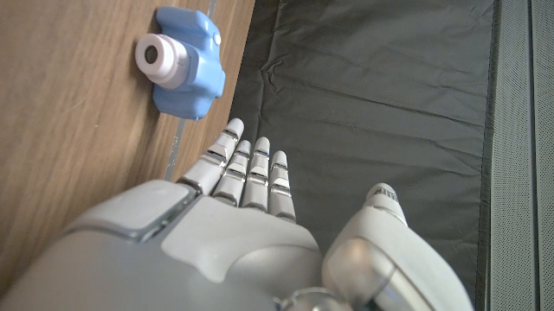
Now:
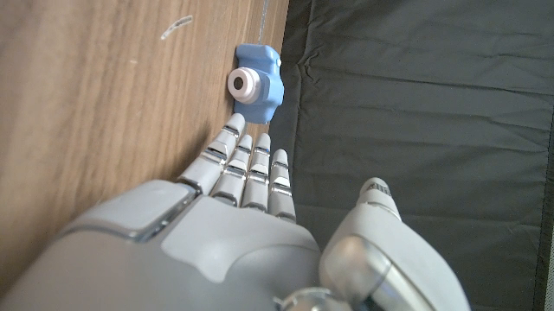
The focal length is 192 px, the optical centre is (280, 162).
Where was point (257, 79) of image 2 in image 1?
[182, 53]
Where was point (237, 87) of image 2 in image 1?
[150, 60]
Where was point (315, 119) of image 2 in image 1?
[277, 129]
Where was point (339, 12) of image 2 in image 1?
[305, 25]
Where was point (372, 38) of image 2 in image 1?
[336, 55]
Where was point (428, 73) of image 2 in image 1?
[385, 95]
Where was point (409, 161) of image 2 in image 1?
[367, 179]
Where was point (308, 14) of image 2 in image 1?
[274, 21]
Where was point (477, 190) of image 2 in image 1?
[426, 209]
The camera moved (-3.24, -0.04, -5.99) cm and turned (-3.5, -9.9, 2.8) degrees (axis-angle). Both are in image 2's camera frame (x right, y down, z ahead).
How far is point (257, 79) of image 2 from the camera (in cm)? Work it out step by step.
Same point in image 1: (182, 53)
Lens distortion: small, but non-square pixels can throw off triangulation
Depth ≈ 23.3 cm
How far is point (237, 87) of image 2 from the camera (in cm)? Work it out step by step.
Same point in image 1: (150, 60)
Lens distortion: small, but non-square pixels can throw off triangulation
Depth ≈ 23.5 cm
